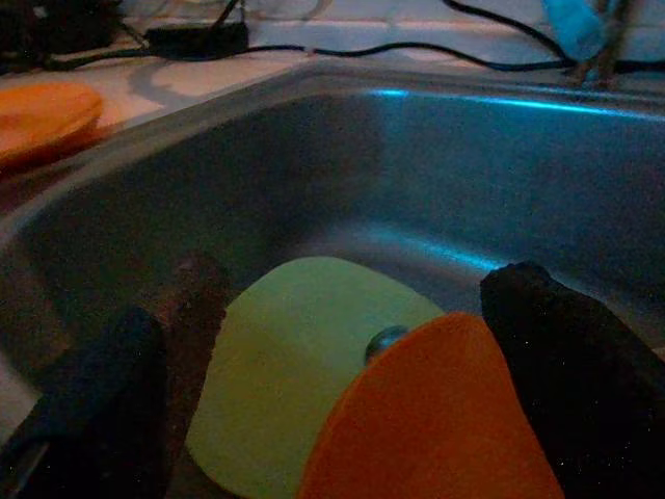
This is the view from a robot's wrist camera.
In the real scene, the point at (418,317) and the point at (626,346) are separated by 12.7 in, point to point.
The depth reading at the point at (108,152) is 11.2 in.
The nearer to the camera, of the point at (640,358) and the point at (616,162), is the point at (640,358).
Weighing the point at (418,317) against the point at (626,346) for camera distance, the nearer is the point at (626,346).
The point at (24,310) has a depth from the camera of 7.4 in.
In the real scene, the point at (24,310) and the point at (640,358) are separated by 8.9 in, point to point.
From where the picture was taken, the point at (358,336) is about 14.3 in away.
